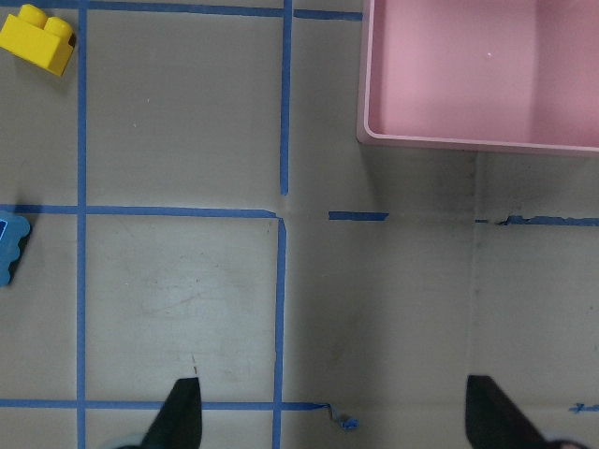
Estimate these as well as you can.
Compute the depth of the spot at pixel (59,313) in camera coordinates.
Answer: 52.3 centimeters.
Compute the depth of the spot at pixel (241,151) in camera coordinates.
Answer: 52.0 centimeters.
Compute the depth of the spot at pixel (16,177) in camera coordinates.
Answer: 51.3 centimeters.
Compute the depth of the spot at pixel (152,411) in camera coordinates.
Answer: 53.3 centimeters.
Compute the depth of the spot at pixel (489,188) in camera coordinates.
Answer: 53.4 centimeters.
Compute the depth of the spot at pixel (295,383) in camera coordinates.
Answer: 53.7 centimeters.
